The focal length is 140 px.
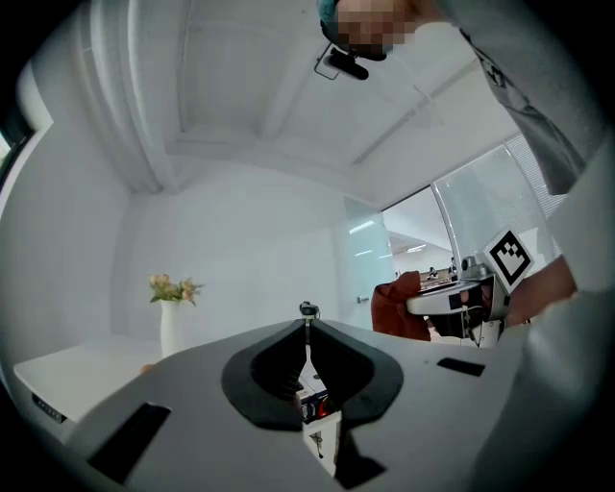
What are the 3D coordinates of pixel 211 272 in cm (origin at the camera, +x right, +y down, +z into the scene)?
(-74.3, 19.2, 102.9)

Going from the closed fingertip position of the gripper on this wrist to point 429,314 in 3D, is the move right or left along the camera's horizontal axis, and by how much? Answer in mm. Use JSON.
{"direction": "right", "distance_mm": 159}

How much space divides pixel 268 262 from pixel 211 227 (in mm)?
578

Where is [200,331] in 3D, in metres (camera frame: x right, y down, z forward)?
(-0.801, 0.630, 0.875)

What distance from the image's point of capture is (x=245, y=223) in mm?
1237

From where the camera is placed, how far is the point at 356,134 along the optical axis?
1.780m

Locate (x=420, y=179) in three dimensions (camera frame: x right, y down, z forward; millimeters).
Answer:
(1502, -909, 1518)

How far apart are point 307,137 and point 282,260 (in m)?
1.841

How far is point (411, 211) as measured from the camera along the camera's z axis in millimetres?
1929

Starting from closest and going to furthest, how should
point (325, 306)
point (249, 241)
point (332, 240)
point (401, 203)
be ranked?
point (249, 241) < point (325, 306) < point (332, 240) < point (401, 203)

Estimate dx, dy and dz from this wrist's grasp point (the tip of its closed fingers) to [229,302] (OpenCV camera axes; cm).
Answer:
(-61.2, 37.3, 92.3)

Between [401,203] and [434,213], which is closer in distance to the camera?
[434,213]

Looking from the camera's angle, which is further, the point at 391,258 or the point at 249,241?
the point at 391,258

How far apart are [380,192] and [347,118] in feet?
3.896

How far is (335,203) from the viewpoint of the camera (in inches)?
69.34

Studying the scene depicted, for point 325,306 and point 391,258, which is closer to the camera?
point 325,306

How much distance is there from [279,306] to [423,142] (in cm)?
256.5

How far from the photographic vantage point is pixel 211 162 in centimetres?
122.9

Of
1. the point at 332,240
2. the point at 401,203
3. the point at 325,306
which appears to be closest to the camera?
the point at 325,306

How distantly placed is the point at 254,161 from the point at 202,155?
581 mm

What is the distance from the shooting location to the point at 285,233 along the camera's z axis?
1.381 meters

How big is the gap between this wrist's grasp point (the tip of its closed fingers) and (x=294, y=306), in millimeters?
1248

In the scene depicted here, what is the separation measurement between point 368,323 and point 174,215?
2307 millimetres

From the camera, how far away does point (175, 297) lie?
1.386 ft

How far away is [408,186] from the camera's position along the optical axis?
65.93 inches

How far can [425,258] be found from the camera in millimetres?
2798

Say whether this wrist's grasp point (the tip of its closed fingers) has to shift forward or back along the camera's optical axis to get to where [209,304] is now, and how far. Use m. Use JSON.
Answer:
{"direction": "forward", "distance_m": 0.850}
